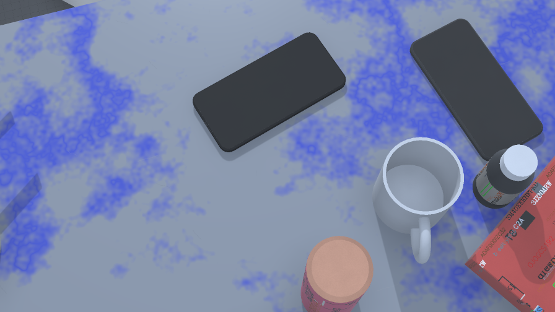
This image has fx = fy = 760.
1. Find the distance between the phone at [475, 88] and the mug at [417, 187]. Measure in millimetres. Digits only.
124
2. What distance is there between point [475, 191] and the can at [336, 275]? Measure in millimetres. Digits only.
223
3. I need to know if the can at [336, 275] is closer than 400 mm to the camera.
No.
4. How far does the camera sit from the phone at [475, 88]? Measure in millimetres. Digits only.
780
5. Would you say point [475, 191] lies more than 2000 mm from where the camera is?
No.
6. Taking 410 mm as the threshold, is the mug at [417, 187] beyond it from the camera?
Yes.
7. Tell me how far into the scene point [508, 78] sits, measured from the camera. Measure in millimetres. Digits only.
784
